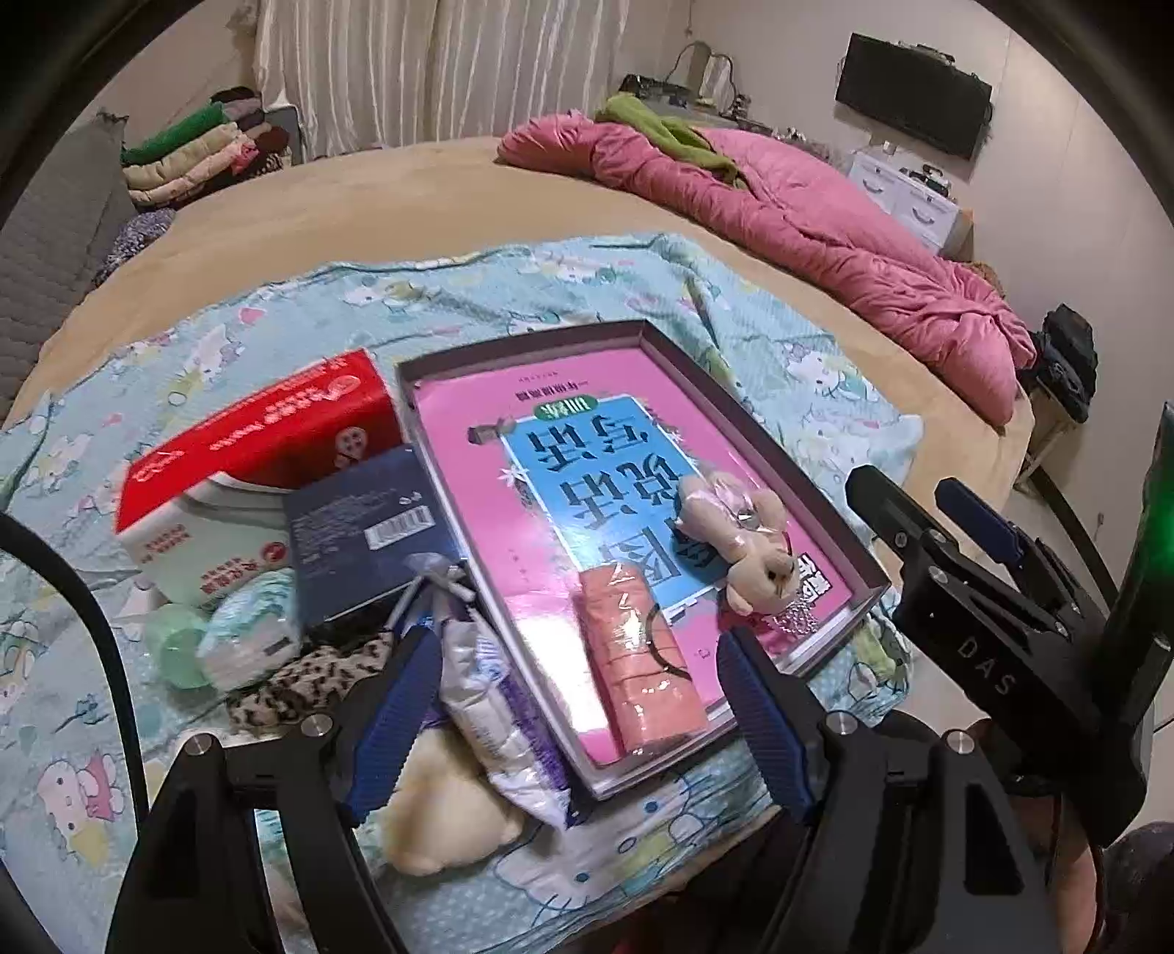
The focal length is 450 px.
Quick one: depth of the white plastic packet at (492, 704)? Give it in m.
Roughly 0.147 m.

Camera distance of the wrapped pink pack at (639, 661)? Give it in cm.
Roughly 20.2 cm.

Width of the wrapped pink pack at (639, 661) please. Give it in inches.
Roughly 1.7 in.

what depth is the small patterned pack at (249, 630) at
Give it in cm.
Roughly 14.6 cm.

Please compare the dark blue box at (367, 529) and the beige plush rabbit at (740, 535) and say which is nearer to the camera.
The dark blue box.

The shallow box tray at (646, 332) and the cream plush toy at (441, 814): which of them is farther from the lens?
The shallow box tray.

